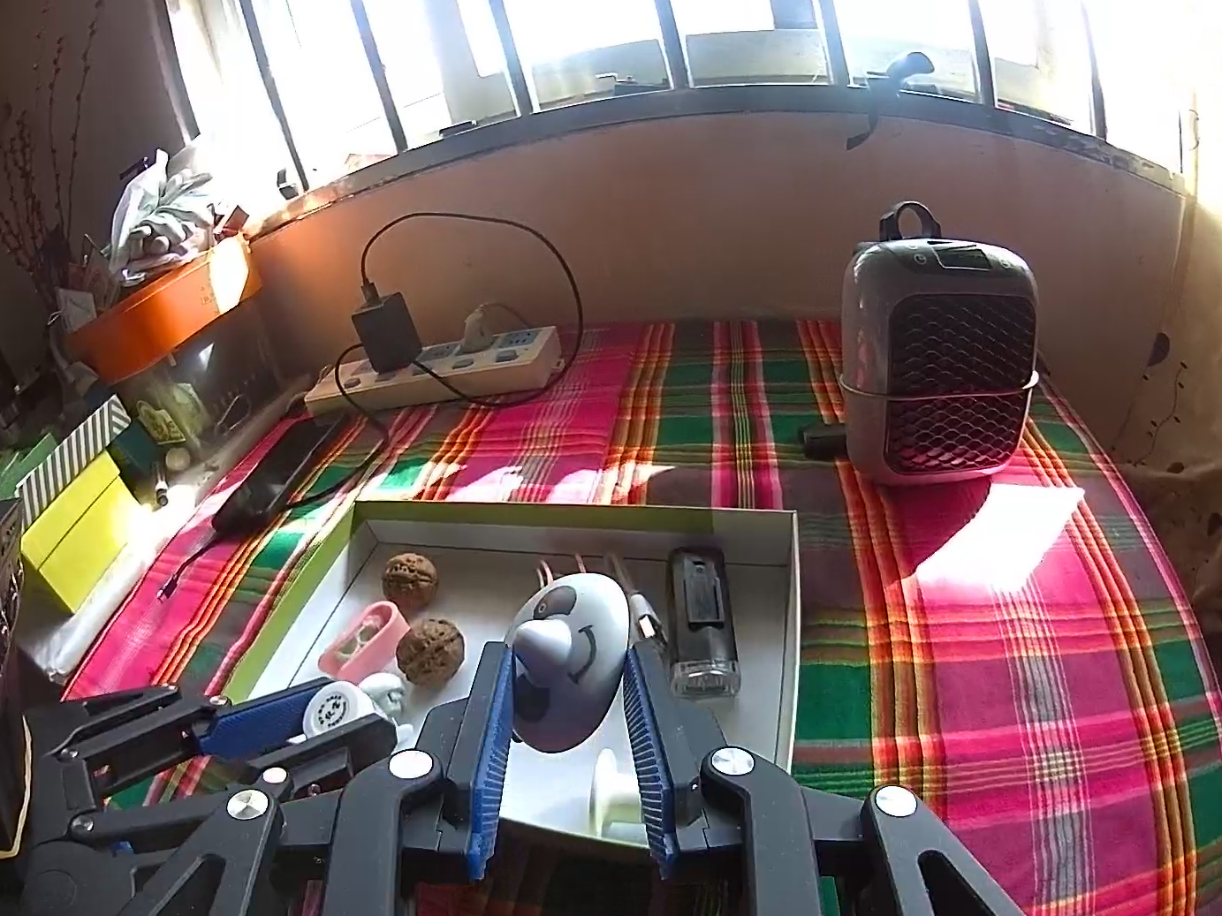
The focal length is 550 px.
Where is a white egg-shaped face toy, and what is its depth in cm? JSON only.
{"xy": [565, 638], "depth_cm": 11.8}
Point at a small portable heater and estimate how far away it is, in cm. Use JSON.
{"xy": [937, 314], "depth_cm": 19.2}
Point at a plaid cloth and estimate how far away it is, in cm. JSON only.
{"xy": [1006, 654], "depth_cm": 17.4}
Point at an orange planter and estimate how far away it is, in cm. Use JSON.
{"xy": [162, 314], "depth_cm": 41.0}
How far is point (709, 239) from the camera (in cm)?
42.1
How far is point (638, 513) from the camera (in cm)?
24.5
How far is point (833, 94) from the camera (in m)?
0.293
